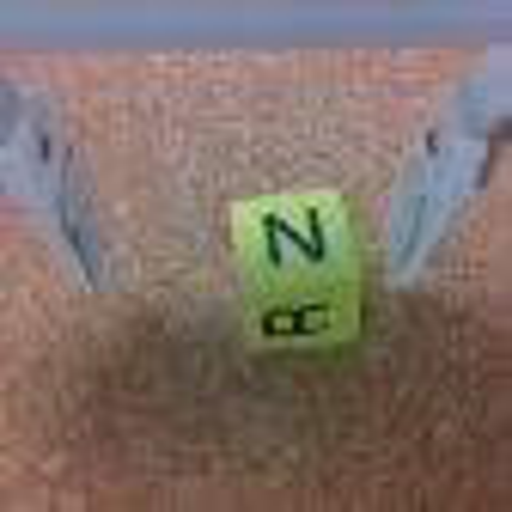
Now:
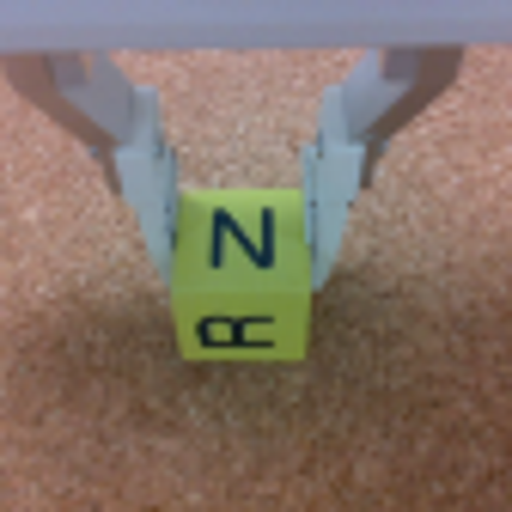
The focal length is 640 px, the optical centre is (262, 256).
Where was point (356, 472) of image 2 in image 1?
[436, 433]
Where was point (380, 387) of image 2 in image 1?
[454, 360]
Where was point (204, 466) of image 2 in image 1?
[297, 428]
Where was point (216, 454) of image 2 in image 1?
[307, 417]
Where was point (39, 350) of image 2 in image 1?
[140, 328]
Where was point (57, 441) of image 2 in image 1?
[164, 406]
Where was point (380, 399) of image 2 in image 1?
[454, 370]
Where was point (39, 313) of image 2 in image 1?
[137, 296]
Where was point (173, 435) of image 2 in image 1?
[267, 402]
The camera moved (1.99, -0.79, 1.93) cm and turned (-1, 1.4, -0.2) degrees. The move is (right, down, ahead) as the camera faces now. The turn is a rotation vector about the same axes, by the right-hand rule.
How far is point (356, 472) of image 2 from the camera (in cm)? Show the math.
Same point in image 1: (436, 433)
Lens distortion: small
With the camera's turn undone = (436, 433) rotated by (1, -1.4, 0.2) degrees = (418, 421)
Parallax in x = 418 - 356 = 62 px
Pixels from centre = 418 - 262 = 156 px
Depth = (focal length × move right - pixels from centre × move ahead) / parallax = (640 × 1.99 - 156 × 1.93) / 62 = (1273.6 - 301.08) / 62 = 972.52 / 62 = 15.7 cm
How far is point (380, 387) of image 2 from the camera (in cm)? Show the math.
Same point in image 1: (454, 360)
Lens distortion: small
With the camera's turn undone = (454, 360) rotated by (1, -1.4, 0.2) degrees = (436, 349)
Parallax in x = 436 - 380 = 56 px
Pixels from centre = 436 - 262 = 174 px
Depth = (focal length × move right - pixels from centre × move ahead) / parallax = (640 × 1.99 - 174 × 1.93) / 56 = (1273.6 - 335.82) / 56 = 937.78 / 56 = 16.7 cm
